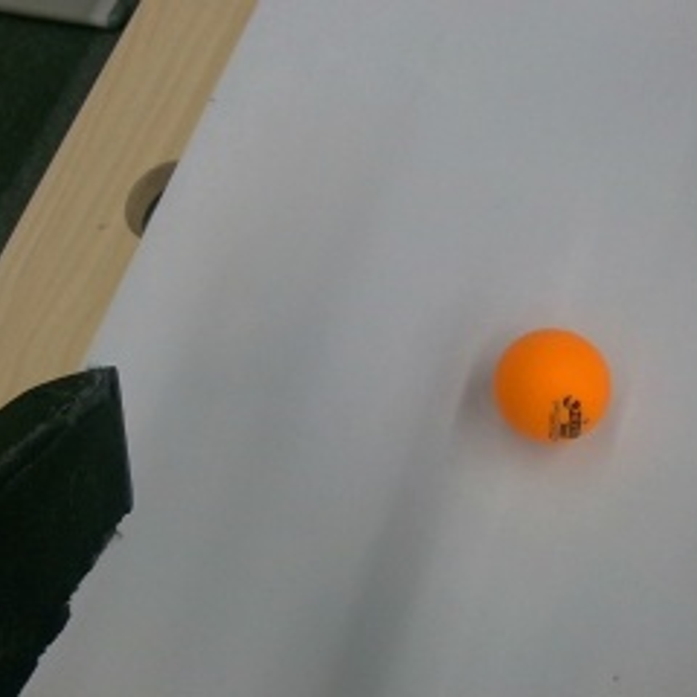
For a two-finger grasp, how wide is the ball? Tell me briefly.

The ball measures 4 cm across.

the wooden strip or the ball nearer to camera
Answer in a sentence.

Measured from the camera, the closer of the wooden strip and the ball is the ball.

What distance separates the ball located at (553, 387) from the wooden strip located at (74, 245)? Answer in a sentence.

As the crow flies, the ball to the wooden strip is 27 cm.

